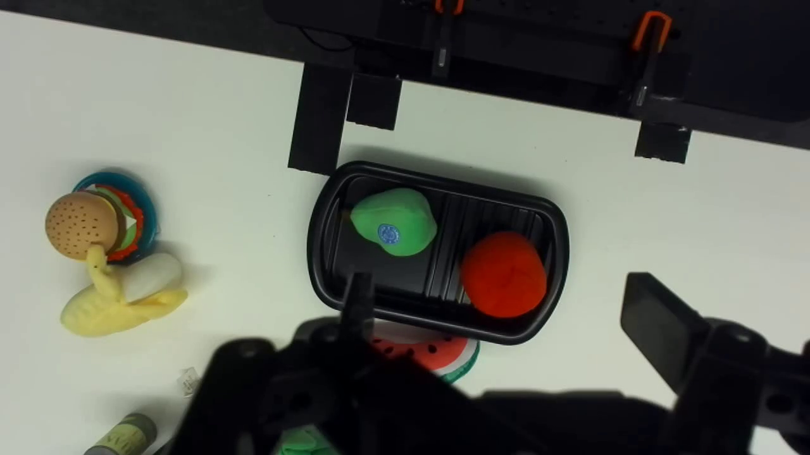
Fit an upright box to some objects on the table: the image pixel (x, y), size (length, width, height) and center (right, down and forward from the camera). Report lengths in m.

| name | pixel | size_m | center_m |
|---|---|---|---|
| yellow banana toy | [120, 299] | [0.106, 0.087, 0.075] | [-0.277, 0.071, 0.476] |

